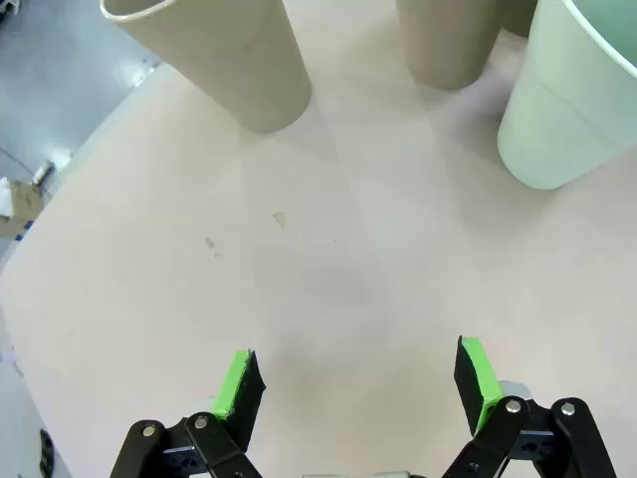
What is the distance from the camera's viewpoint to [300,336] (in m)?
0.246

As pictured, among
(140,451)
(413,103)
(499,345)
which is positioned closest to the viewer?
(140,451)

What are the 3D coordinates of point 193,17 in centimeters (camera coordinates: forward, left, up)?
(13.0, 5.5, 10.0)

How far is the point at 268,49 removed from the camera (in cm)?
18.0

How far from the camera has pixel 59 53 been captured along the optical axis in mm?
1749

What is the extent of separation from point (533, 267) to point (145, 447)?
24.1cm

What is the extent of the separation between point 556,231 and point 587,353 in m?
0.092

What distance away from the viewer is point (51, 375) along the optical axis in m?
0.296

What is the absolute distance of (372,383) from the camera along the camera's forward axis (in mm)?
231

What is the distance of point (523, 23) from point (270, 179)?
0.824 ft

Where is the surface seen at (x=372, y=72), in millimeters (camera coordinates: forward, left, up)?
(260, -43, 136)

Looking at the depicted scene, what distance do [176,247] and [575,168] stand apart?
0.287 m

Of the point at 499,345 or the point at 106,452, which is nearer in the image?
the point at 499,345

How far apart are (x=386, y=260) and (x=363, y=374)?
0.260ft

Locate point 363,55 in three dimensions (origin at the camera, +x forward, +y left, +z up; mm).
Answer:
(264, -37, 154)

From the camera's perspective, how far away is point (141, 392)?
268mm

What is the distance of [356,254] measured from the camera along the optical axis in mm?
245

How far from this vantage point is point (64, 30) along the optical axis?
1.792 meters

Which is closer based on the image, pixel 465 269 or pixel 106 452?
pixel 465 269

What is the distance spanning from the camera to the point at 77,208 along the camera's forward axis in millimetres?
310

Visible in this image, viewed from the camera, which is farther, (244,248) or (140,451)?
(244,248)

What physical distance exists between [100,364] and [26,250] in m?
0.181

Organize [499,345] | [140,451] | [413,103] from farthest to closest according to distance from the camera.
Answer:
[413,103]
[499,345]
[140,451]
